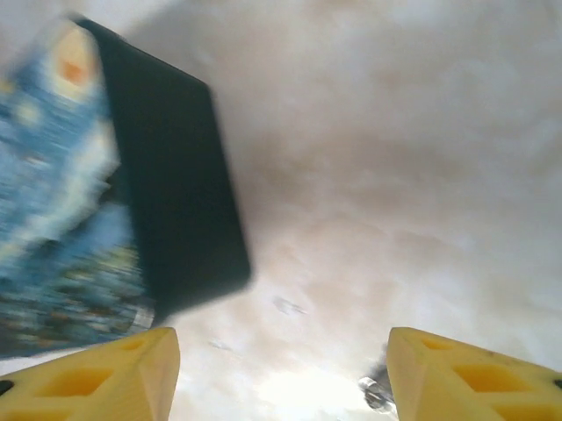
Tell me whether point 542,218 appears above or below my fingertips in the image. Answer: Point 542,218 appears above the fingertips in the image.
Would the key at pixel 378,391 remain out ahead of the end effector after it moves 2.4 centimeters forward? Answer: Yes
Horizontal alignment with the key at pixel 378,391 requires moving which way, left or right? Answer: Easy: right.
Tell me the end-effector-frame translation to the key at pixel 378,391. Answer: The gripper should go 4.4 centimeters to the right, 6.9 centimeters down and 3.7 centimeters forward.
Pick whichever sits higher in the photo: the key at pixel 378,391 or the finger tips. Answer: The finger tips are higher in the photo.
